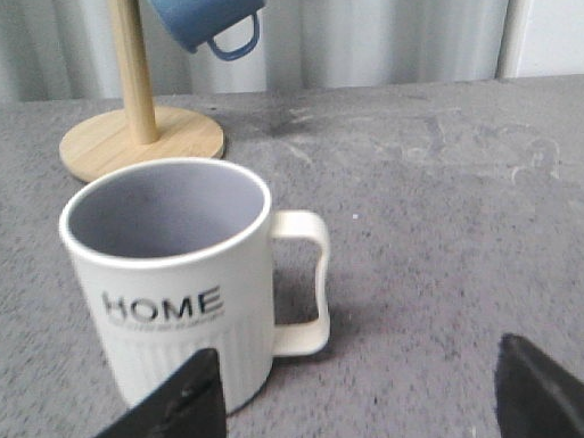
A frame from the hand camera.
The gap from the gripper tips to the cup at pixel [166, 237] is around 0.18 metres.
